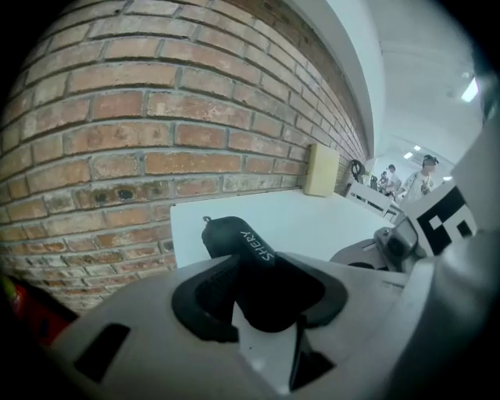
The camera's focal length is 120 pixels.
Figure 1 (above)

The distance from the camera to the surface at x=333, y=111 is 46.6 cm.
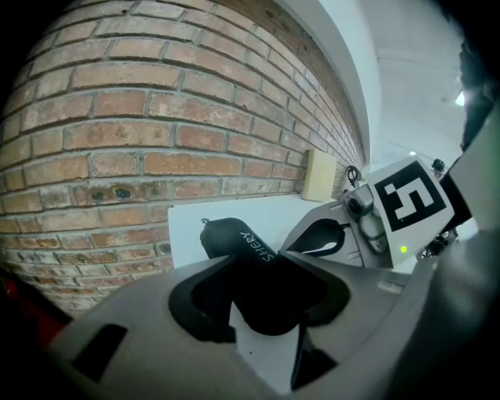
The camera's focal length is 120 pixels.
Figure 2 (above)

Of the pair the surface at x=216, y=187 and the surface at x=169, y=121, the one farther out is the surface at x=216, y=187.
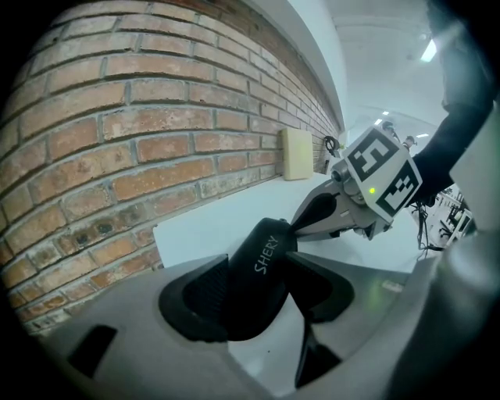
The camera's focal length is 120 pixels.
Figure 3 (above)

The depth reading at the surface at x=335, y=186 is 16.0 cm.
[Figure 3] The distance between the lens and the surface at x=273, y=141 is 45.2 cm.
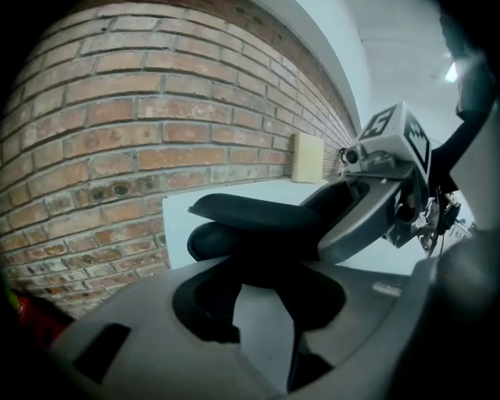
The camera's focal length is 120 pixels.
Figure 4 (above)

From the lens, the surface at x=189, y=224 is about 19.3 cm away.
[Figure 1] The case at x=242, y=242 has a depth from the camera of 11.9 cm.
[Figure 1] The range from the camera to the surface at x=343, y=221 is 33.6 cm.
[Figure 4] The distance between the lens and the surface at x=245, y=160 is 38.4 cm.
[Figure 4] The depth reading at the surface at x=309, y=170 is 50.7 cm.
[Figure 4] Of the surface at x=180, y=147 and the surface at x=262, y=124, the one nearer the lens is the surface at x=180, y=147.
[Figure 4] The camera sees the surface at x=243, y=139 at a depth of 34.8 cm.
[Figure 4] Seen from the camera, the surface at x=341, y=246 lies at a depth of 7.1 cm.
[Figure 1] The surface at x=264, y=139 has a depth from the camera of 32.4 cm.
